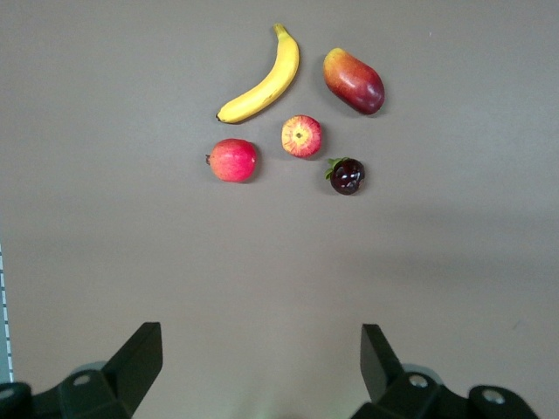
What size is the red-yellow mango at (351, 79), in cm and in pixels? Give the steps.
Physical size ≈ 11.8 cm
Opposite edges: (324, 59), (382, 103)
Apparent size = √((382 − 324)² + (103 − 59)²) = 73 px
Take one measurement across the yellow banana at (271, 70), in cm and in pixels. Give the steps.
Physical size ≈ 16.5 cm
Opposite edges: (238, 122), (292, 38)
Apparent size = √((292 − 238)² + (122 − 38)²) = 100 px
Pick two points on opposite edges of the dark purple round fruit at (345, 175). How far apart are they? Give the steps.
Physical size ≈ 6.1 cm
Opposite edges: (345, 158), (345, 195)
Apparent size = 195 − 158 = 37 px
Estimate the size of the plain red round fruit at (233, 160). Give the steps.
Physical size ≈ 7.9 cm
Opposite edges: (209, 160), (256, 160)
Apparent size = 256 − 209 = 47 px
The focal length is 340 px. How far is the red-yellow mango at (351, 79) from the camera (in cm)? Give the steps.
Distance from the camera = focal length × physical size / apparent size = 340 × 11.8 / 73 = 55.0 cm
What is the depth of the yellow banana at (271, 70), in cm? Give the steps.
Distance from the camera = focal length × physical size / apparent size = 340 × 16.5 / 100 = 56.1 cm
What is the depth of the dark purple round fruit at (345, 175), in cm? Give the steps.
Distance from the camera = focal length × physical size / apparent size = 340 × 6.1 / 37 = 56.1 cm
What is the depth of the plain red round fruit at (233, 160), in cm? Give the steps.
Distance from the camera = focal length × physical size / apparent size = 340 × 7.9 / 47 = 57.1 cm
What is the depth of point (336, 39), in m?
0.569
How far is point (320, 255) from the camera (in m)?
0.628
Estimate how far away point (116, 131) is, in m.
0.646
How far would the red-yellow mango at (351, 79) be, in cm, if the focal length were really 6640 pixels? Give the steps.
Distance from the camera = focal length × physical size / apparent size = 6640 × 11.8 / 73 = 1073.3 cm
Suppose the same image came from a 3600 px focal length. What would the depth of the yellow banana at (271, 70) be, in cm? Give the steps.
Distance from the camera = focal length × physical size / apparent size = 3600 × 16.5 / 100 = 594.0 cm
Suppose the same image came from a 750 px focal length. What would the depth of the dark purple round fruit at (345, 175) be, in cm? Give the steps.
Distance from the camera = focal length × physical size / apparent size = 750 × 6.1 / 37 = 123.6 cm
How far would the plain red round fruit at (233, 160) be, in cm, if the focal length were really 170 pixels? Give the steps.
Distance from the camera = focal length × physical size / apparent size = 170 × 7.9 / 47 = 28.6 cm
